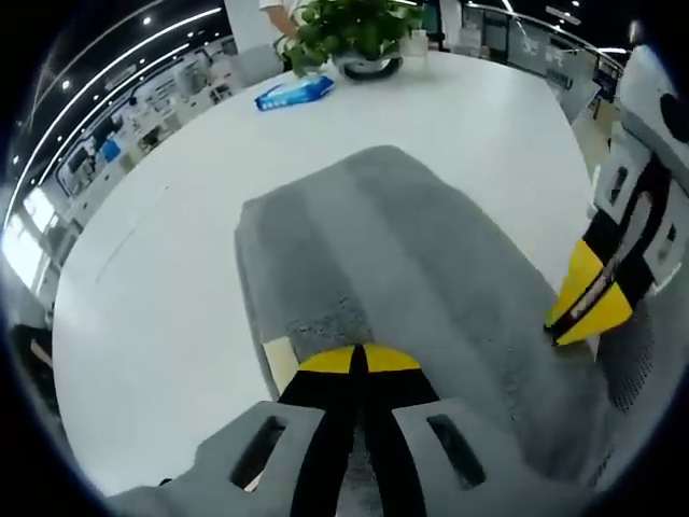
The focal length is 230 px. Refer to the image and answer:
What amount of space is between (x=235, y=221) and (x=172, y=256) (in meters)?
0.092

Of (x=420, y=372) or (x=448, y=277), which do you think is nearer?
(x=420, y=372)

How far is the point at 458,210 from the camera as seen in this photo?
0.560 ft

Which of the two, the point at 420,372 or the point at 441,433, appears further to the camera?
the point at 420,372

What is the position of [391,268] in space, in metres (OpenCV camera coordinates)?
(0.025, 0.011, 0.146)

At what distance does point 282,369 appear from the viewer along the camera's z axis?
0.374 feet

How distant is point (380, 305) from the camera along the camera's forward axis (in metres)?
0.133

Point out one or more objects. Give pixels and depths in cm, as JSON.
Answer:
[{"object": "white counter", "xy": [162, 269], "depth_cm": 19.2}]

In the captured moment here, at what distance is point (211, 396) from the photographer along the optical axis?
115 millimetres

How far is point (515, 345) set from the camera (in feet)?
0.335

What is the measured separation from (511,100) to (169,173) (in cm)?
81.6

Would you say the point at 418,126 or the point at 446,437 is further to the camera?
the point at 418,126

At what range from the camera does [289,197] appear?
20.3 cm

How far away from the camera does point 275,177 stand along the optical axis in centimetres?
24.6

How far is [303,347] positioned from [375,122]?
311mm

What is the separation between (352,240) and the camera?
163 mm

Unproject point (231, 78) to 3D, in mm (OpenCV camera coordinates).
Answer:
(-1459, -2094, 1860)

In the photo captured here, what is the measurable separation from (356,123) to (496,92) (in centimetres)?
46.2
